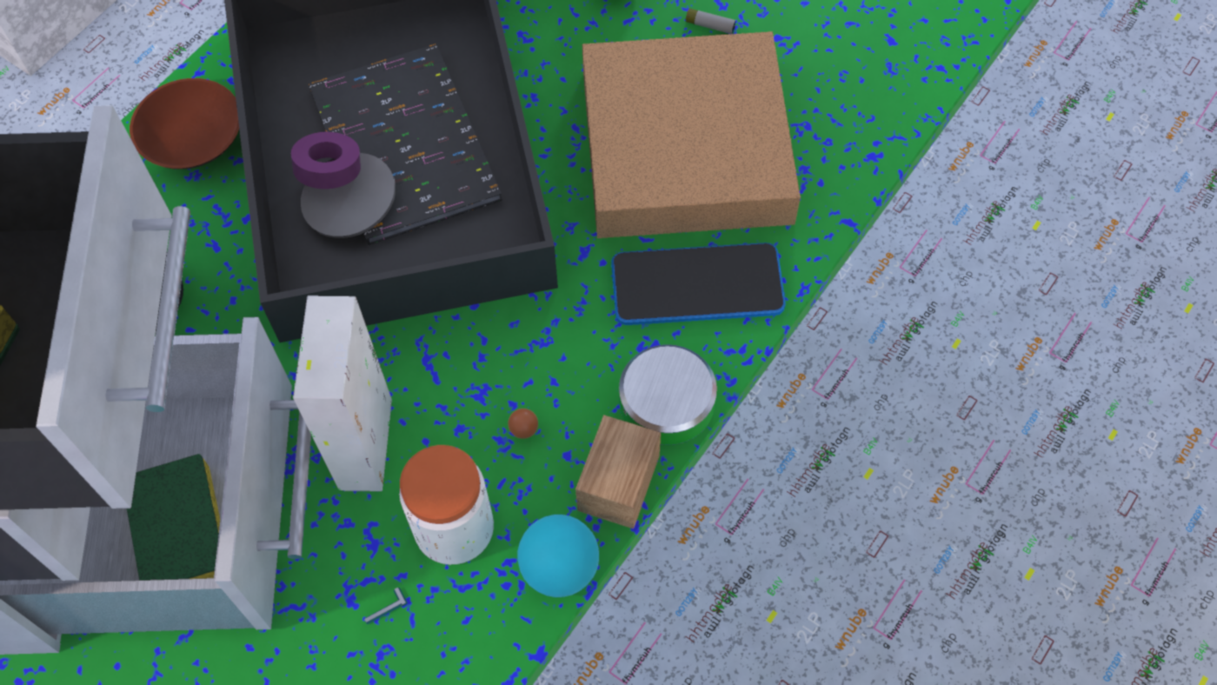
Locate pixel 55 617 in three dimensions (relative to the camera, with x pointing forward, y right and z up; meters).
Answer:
(1.091, -0.437, -0.217)

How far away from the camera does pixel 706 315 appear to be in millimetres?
1262

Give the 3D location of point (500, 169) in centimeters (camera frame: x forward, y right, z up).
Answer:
(134.5, -10.5, 16.9)

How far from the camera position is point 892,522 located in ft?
6.885

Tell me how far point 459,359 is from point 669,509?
0.922 meters

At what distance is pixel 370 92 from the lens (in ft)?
4.511

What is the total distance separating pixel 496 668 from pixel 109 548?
0.344 m

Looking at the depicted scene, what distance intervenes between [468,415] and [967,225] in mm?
1361

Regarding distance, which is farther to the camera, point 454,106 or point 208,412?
point 454,106

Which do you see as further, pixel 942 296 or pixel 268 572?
pixel 942 296

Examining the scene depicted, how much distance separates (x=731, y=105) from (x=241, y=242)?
1.591ft

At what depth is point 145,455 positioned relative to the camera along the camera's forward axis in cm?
120.1

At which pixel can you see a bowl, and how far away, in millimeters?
[185,123], 1372 millimeters

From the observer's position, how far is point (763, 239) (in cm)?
130.8

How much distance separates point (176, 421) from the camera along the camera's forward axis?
1215 millimetres

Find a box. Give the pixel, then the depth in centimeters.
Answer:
[343, 393], 103.0 centimeters

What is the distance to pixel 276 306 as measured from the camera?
1.206 metres

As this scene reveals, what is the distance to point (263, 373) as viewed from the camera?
3.710ft

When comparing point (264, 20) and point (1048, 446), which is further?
point (1048, 446)
